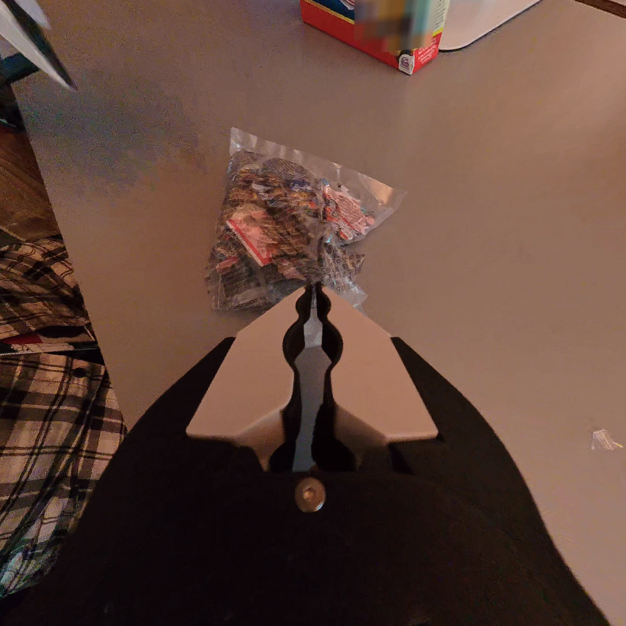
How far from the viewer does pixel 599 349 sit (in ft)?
0.527

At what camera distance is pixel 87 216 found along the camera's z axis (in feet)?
0.827

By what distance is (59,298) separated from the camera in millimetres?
307

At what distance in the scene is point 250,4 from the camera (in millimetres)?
364

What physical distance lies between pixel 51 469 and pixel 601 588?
0.400 metres

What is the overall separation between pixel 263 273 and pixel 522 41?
36.9 centimetres

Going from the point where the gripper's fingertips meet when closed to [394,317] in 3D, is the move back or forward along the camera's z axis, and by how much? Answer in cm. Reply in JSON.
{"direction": "forward", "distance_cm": 3.1}

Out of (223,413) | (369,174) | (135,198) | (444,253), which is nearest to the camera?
(223,413)

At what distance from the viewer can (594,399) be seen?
15.2 centimetres

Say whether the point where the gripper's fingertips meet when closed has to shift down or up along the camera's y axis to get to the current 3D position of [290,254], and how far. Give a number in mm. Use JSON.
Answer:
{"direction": "up", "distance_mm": 22}

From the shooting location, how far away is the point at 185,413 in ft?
0.223

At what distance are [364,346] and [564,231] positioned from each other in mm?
205

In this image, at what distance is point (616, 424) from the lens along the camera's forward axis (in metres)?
0.146

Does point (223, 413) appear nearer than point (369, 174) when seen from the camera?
Yes

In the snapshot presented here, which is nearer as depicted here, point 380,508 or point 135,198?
point 380,508

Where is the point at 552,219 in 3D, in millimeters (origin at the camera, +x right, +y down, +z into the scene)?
(178, -69, 196)

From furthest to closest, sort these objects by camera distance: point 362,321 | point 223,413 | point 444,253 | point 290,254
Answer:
1. point 444,253
2. point 290,254
3. point 362,321
4. point 223,413

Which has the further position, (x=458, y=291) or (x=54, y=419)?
(x=54, y=419)

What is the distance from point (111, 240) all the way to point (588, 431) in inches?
14.68

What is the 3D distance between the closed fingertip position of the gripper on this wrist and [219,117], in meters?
0.256

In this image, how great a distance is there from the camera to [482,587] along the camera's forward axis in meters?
0.039

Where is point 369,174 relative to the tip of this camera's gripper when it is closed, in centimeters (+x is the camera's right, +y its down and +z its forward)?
(4.9, -10.7, 7.9)

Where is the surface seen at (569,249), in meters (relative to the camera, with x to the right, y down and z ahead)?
(0.182, -0.045, 0.186)

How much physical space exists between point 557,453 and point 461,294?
0.103m

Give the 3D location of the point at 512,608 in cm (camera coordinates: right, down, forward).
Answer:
(2.9, 4.2, 3.8)

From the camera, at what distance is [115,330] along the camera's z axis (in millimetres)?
205

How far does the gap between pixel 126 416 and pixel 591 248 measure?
34.3 centimetres
